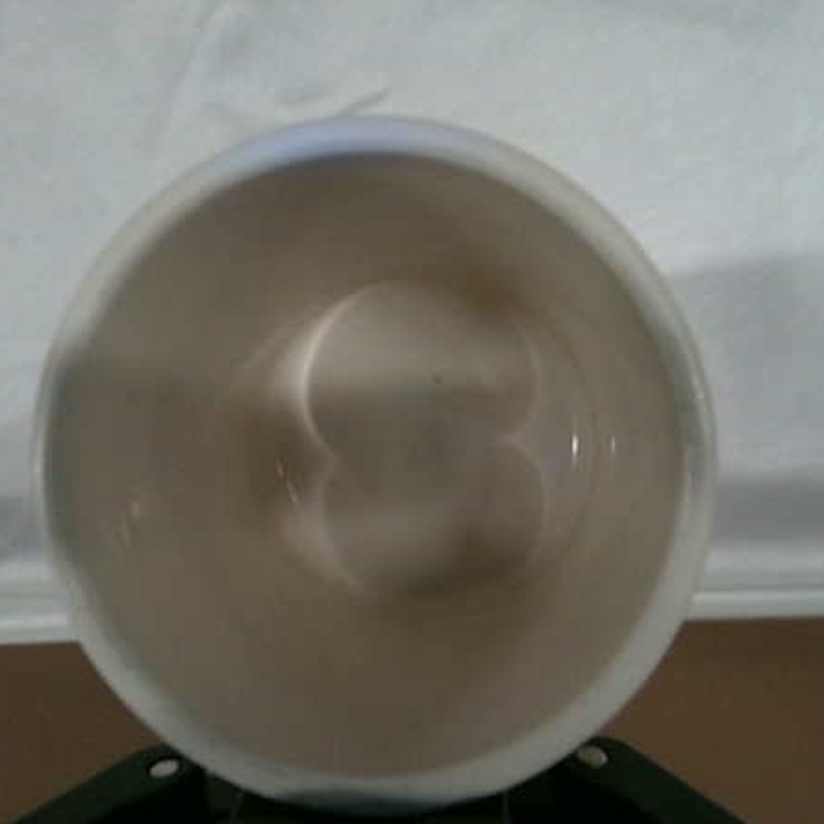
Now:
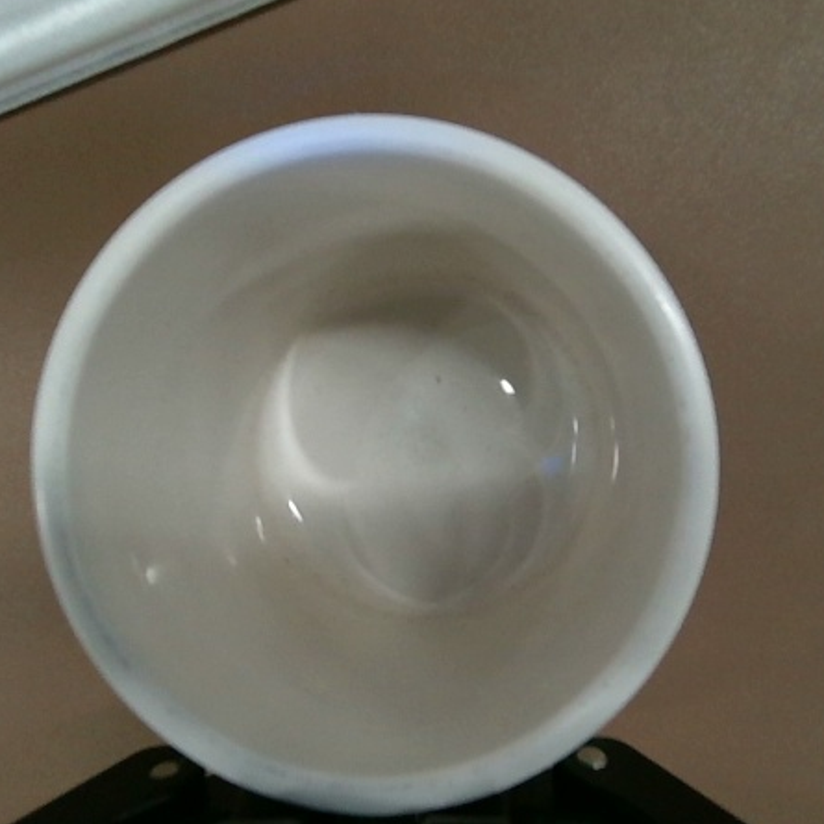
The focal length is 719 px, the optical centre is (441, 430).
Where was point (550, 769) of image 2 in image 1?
on the gripper
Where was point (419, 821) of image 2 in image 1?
on the gripper
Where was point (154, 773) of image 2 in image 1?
on the gripper
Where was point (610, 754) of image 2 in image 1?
on the gripper
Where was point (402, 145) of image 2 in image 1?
moved
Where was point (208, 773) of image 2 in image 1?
on the gripper
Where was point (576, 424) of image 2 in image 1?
moved
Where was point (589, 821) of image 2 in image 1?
on the gripper
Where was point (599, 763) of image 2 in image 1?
on the gripper
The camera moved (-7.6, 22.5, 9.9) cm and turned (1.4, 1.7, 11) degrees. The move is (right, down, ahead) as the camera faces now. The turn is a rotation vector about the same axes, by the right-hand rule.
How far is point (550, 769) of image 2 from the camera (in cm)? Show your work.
In image 1: it moves with the camera, so can't triangulate
Depth by eye: about 10.9 cm
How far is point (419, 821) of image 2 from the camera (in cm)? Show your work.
In image 1: it moves with the camera, so can't triangulate
Depth by eye: about 9.3 cm
